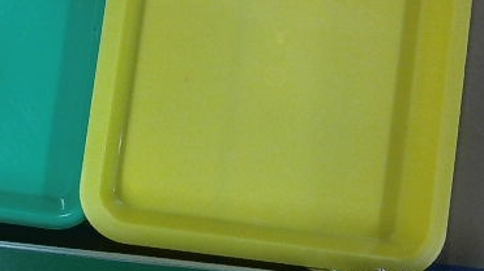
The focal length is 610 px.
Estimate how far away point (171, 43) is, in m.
0.449
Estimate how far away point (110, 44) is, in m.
0.419
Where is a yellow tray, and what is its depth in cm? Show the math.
Pixel: (279, 78)
Edge pixels: (104, 22), (464, 62)
Apparent size = √((464 - 104)² + (62 - 22)²) = 362 px
Actual size ≈ 25.8 cm
Distance = focal length · actual size / apparent size = 610 · 25.8 / 362 = 43.5 cm
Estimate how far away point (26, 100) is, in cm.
44.0
